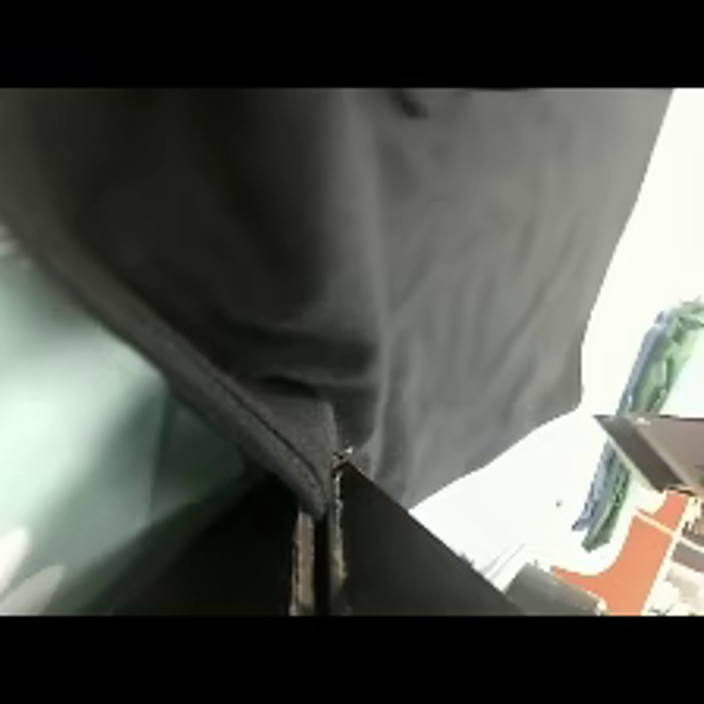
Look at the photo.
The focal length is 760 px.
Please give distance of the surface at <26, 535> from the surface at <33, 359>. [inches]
1.9 inches

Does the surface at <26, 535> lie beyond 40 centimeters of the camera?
no

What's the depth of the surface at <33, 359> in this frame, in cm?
16.4 centimeters

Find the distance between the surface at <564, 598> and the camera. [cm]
64.8 centimeters

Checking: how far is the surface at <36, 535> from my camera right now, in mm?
185 millimeters

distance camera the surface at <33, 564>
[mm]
188 millimeters

